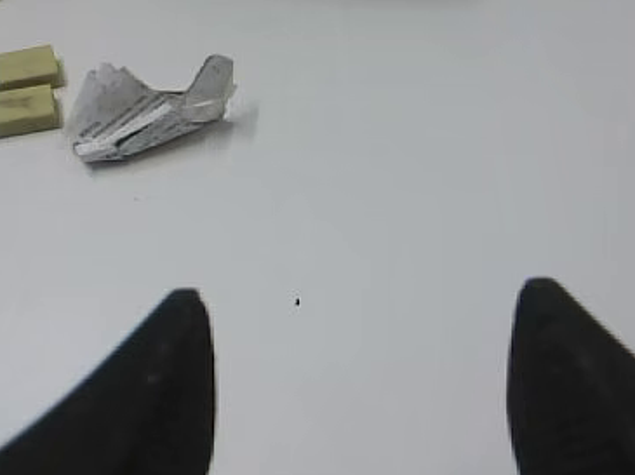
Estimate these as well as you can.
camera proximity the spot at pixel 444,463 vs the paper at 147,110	the spot at pixel 444,463
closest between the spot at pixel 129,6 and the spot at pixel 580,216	the spot at pixel 580,216
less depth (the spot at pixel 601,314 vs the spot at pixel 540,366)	the spot at pixel 540,366
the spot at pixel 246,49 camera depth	0.461 m
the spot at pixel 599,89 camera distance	0.449 m
